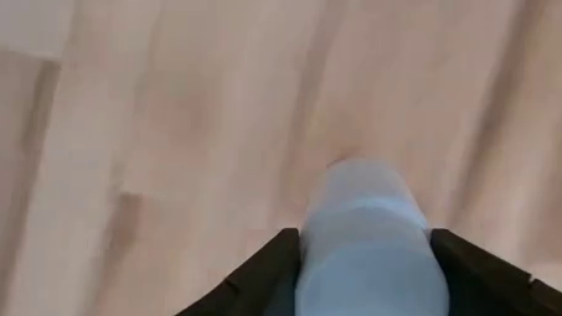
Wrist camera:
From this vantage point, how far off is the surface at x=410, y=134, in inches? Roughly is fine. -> Around 8 inches
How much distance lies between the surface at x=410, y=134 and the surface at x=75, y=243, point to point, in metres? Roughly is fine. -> Around 0.19 metres
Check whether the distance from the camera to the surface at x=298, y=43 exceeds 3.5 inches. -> Yes
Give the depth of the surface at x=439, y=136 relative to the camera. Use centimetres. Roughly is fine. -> Around 21 centimetres
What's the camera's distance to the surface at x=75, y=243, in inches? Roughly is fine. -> Around 9 inches
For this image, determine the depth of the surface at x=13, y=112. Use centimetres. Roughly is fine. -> Around 23 centimetres
